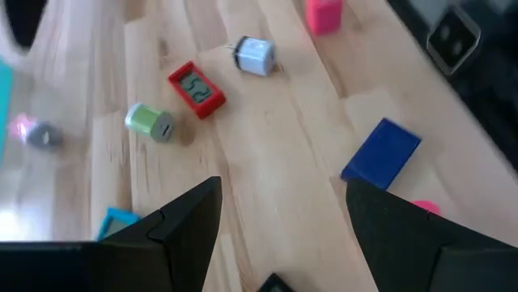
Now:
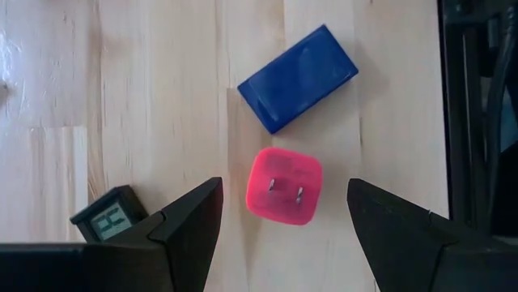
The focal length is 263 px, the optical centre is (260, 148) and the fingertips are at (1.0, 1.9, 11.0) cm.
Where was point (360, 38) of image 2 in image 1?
[409, 120]
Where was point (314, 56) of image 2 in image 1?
[387, 138]
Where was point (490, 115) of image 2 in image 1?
out of view
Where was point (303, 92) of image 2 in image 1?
[390, 162]
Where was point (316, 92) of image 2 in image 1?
[398, 160]
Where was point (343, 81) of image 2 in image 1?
[414, 148]
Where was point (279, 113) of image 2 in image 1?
[379, 181]
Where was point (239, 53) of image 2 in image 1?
[330, 152]
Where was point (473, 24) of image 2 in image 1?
[481, 94]
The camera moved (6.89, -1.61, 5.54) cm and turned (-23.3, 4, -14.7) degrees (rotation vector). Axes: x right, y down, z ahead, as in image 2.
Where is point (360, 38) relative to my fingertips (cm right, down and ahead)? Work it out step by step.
Match in image 1: (409, 120)
Lens distortion: small
Corrected for the turn = (409, 120) rotated by (23.3, -4, 14.7) degrees = (416, 47)
Parallax in x = 416 - 360 = 56 px
Pixels from centre = 416 - 260 = 156 px
Depth = (focal length * move right - pixels from centre * move ahead) / parallax = (263 * 6.89 - 156 * 5.54) / 56 = (1812.07 - 864.24) / 56 = 947.83 / 56 = 16.9 cm
Right of the camera = (x - centre x) * depth / focal length = (360 - 260) * 16.9 / 263 = 6.4 cm
Down from the camera = (y - centre y) * depth / focal length = (38 - 148) * 16.9 / 263 = -7.1 cm
From the fingertips = (right, down, depth) - fingertips = (6.4, -7.1, 16.9) - (1.0, 1.9, 11.0) = (5.4, -9.0, 5.9) cm
Between the fingers? no
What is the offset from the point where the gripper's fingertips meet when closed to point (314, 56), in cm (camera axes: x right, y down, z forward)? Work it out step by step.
Match in image 1: (387, 138)
Lens distortion: small
Corrected for the turn = (387, 138) rotated by (23.3, -4, 14.7) degrees = (386, 60)
Parallax in x = 386 - 314 = 72 px
Pixels from centre = 386 - 260 = 126 px
Depth = (focal length * move right - pixels from centre * move ahead) / parallax = (263 * 6.89 - 126 * 5.54) / 72 = (1812.07 - 698.04) / 72 = 1114.03 / 72 = 15.5 cm
Right of the camera = (x - centre x) * depth / focal length = (314 - 260) * 15.5 / 263 = 3.2 cm
Down from the camera = (y - centre y) * depth / focal length = (56 - 148) * 15.5 / 263 = -5.4 cm
From the fingertips = (right, down, depth) - fingertips = (3.2, -5.4, 15.5) - (1.0, 1.9, 11.0) = (2.2, -7.3, 4.5) cm
Between the fingers? no
